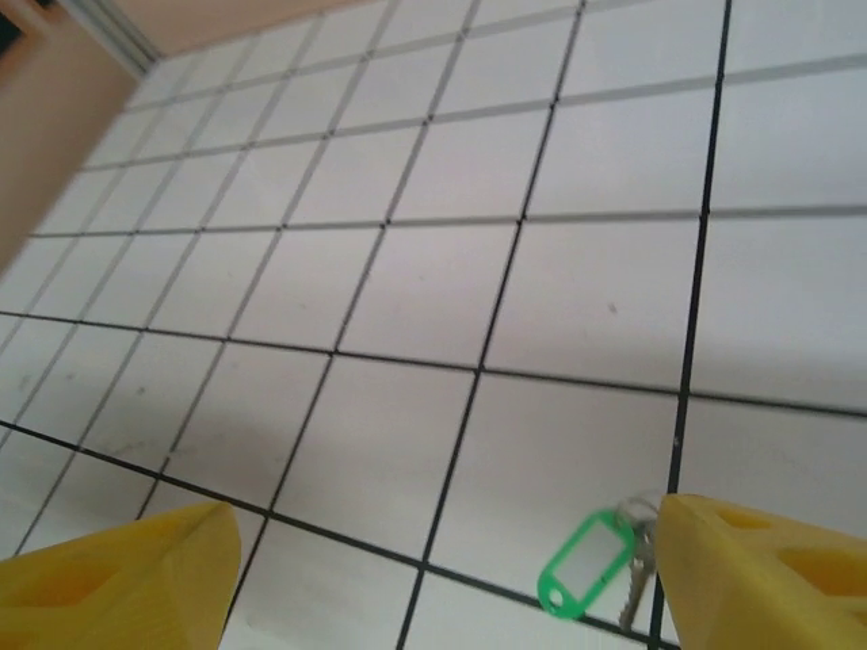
**Could the fingertips reach the small key only by traveling more than 10 cm in a straight line?
a) Yes
b) No**
a) Yes

**In the camera view, which horizontal direction from the green tag is the gripper in?
a) left
b) right**
a) left

**Should the gripper be moved down or up in the picture so that it moves toward the green tag?
a) up
b) down**
b) down

